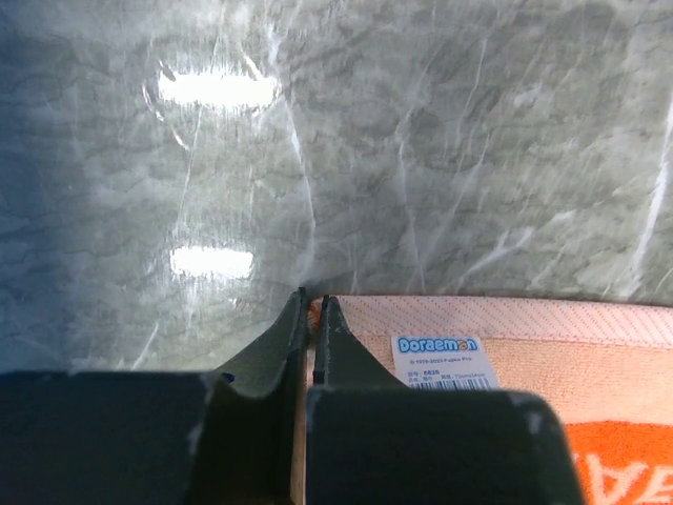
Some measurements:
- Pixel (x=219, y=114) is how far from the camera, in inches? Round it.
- About 5 inches.
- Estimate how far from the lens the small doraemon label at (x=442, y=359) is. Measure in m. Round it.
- About 0.15 meters.
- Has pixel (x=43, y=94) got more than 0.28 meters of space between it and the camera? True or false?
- False.
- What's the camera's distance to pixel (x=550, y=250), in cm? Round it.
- About 15 centimeters.
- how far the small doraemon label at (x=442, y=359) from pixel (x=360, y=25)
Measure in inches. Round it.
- About 5 inches.
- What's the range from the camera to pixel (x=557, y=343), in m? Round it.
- About 0.16 meters.
